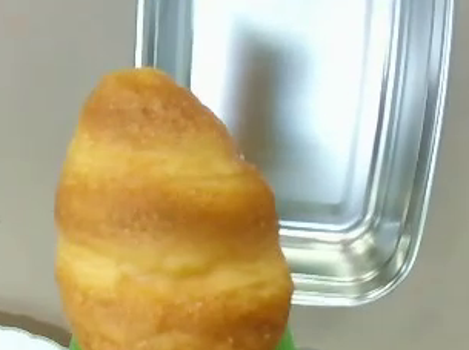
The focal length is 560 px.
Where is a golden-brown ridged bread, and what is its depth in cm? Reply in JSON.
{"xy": [174, 280], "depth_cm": 10.6}
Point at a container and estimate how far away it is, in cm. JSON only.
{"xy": [297, 8], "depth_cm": 25.5}
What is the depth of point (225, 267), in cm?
10.7
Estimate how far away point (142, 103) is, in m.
0.114
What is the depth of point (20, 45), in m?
0.285
